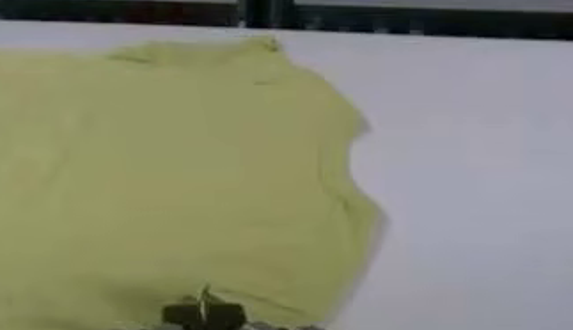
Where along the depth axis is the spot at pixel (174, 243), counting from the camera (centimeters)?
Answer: The camera is 36.8 cm from the spot at pixel (174, 243).
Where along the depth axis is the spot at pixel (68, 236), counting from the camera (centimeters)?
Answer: The camera is 36.5 cm from the spot at pixel (68, 236).
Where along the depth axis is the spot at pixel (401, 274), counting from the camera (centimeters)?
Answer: The camera is 36.2 cm from the spot at pixel (401, 274).
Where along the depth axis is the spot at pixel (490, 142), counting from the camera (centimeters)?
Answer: The camera is 51.0 cm from the spot at pixel (490, 142).
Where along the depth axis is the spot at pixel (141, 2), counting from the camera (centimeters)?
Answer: The camera is 136.8 cm from the spot at pixel (141, 2).
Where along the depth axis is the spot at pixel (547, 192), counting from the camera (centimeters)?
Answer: The camera is 44.9 cm from the spot at pixel (547, 192).
